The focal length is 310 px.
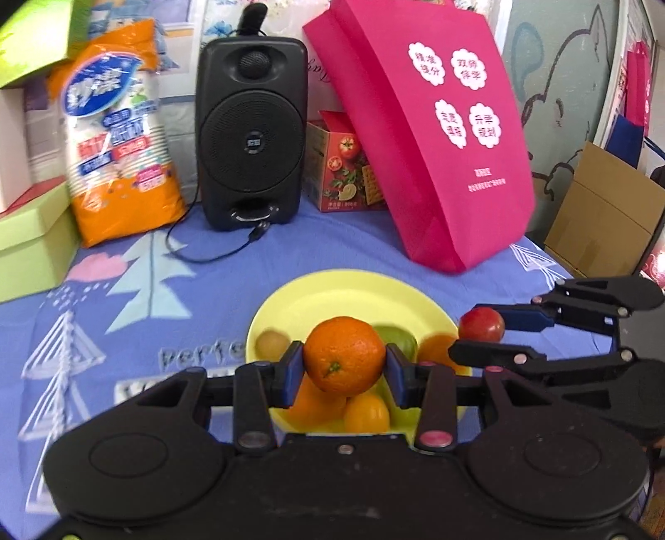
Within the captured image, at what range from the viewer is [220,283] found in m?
0.289

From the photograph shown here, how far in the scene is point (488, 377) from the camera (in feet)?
0.292

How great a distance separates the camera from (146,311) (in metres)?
0.243

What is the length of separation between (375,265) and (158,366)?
0.244 m

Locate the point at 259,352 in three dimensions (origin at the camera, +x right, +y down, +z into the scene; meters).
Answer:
(-0.064, 0.059, 0.223)

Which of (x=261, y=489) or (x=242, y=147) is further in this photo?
(x=242, y=147)

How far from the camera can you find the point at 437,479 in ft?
0.156

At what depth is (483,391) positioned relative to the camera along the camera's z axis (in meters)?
0.088

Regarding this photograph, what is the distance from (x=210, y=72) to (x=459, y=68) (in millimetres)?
357

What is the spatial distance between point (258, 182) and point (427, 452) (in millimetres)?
334

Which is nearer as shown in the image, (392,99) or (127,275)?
(127,275)

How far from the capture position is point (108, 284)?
0.256 metres

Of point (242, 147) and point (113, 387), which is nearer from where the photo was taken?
point (113, 387)

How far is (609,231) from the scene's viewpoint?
746mm

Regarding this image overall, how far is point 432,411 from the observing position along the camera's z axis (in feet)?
0.237

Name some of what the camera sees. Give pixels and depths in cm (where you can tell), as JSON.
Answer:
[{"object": "blue tablecloth", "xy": [125, 299], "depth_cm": 24.7}, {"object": "green box", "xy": [28, 240]}, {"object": "pink bag", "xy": [428, 125], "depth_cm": 32.5}, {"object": "small red box", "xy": [346, 166], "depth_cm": 38.9}, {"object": "black speaker", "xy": [251, 132], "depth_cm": 29.8}, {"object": "yellow plate", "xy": [353, 290], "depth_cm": 30.8}]

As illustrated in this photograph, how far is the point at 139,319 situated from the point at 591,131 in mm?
1515

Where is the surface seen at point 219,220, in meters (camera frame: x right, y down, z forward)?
(-0.149, -0.064, 0.347)
